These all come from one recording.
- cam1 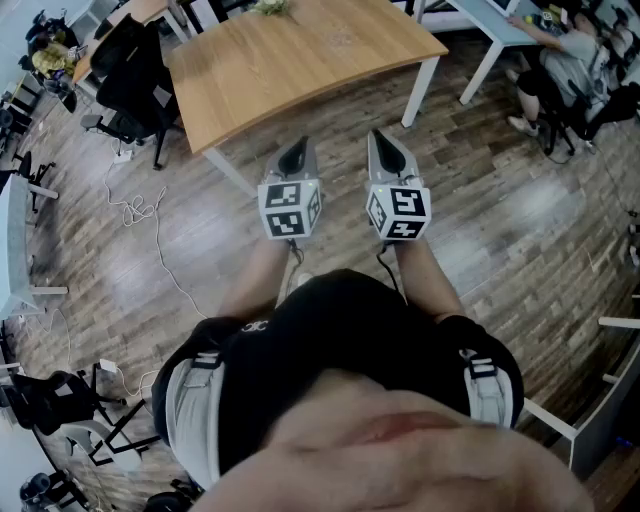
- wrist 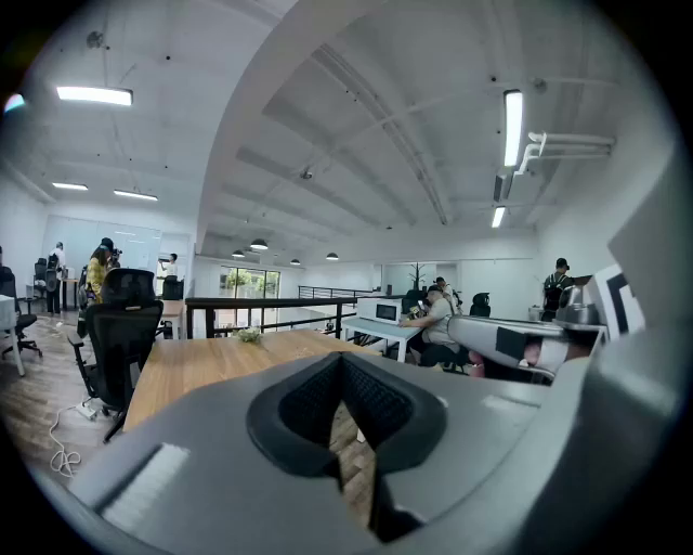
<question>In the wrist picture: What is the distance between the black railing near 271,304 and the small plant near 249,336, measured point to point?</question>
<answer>0.42 meters</answer>
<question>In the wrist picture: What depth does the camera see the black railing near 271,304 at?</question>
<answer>1.38 meters</answer>
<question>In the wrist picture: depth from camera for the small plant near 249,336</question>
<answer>0.99 meters</answer>
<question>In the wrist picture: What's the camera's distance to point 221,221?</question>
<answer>5.16 meters</answer>
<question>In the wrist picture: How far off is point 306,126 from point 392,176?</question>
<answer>2.13 meters</answer>
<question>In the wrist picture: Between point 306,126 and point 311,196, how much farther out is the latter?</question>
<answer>2.33 meters</answer>
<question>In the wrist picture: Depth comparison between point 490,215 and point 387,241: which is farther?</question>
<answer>point 387,241</answer>
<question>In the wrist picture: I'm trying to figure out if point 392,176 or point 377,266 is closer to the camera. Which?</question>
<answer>point 392,176</answer>
